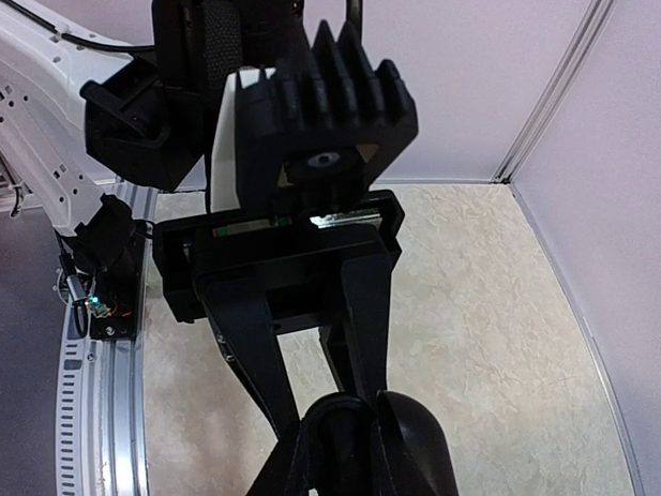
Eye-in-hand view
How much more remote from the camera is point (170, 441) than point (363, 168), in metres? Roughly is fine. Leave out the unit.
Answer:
0.28
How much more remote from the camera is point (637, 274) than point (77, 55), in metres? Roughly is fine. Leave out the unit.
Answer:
0.28
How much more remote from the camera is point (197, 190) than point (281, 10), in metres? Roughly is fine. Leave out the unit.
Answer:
0.47
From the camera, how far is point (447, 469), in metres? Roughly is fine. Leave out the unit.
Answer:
0.08
